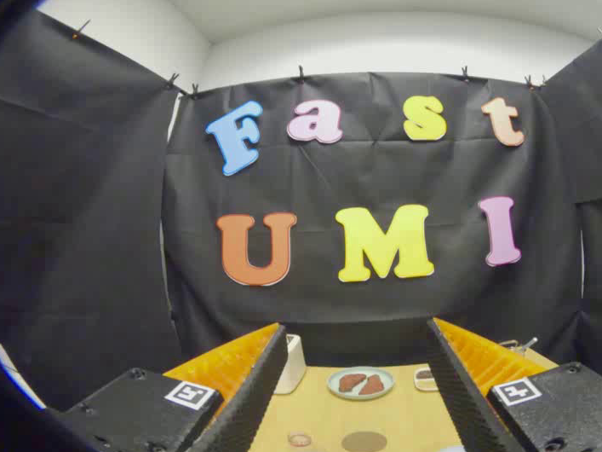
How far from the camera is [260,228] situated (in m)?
1.049

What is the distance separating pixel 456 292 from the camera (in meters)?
0.863

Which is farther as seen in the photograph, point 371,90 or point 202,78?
point 202,78

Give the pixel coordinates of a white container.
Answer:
[292,364]

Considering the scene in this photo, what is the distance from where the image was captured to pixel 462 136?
0.987 metres

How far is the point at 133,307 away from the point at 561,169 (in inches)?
75.59

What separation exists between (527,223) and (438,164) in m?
0.472

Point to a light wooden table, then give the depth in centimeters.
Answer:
(395,423), 47.6 centimeters

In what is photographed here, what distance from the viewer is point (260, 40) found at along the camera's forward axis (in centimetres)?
146.3

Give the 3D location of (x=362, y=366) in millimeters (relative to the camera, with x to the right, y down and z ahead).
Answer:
(197, 583, 872)

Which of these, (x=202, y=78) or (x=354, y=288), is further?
(x=202, y=78)

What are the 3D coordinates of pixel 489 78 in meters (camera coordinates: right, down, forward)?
(0.934, -0.895, 1.009)

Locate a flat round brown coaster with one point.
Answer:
[364, 442]

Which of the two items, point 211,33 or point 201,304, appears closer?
point 201,304

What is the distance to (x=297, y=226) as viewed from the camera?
1027mm

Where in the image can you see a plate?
[361,382]

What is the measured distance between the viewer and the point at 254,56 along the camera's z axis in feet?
4.659

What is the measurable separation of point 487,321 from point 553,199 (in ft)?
2.202

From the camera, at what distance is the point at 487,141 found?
945 millimetres

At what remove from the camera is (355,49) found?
127.6 centimetres

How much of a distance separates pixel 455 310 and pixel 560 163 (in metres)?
0.930
